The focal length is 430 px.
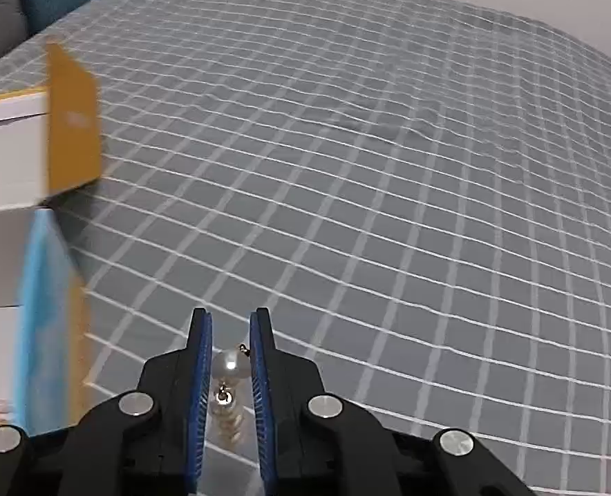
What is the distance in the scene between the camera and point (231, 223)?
41.9 cm

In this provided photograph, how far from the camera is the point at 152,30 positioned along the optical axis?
0.74 m

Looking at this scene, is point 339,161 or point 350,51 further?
point 350,51

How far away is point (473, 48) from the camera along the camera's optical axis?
778 millimetres

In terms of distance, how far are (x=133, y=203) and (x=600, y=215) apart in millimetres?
623

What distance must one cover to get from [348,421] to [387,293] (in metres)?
0.32

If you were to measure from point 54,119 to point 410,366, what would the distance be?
33.5 centimetres

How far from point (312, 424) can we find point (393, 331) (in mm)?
295

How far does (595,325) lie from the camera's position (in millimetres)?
379

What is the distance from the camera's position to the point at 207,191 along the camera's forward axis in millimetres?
449

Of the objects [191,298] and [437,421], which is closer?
[437,421]

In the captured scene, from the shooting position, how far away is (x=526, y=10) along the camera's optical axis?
84.6cm

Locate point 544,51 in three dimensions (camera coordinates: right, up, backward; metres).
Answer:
(0.563, 0.421, -0.781)

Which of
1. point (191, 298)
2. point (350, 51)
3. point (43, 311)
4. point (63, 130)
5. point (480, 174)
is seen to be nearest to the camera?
point (43, 311)

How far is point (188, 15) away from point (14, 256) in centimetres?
72.2

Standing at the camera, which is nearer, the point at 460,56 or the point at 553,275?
the point at 553,275

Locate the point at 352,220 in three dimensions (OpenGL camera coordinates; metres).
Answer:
(0.050, 0.029, -0.446)

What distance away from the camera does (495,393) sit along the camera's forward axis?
1.058 feet

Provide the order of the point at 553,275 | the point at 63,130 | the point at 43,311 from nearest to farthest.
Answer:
the point at 43,311 → the point at 63,130 → the point at 553,275

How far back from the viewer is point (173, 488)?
61 millimetres

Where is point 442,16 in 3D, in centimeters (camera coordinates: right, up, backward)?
(33.6, 51.7, -84.1)

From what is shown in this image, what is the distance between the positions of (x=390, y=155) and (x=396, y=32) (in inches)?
16.41

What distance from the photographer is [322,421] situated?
0.241ft
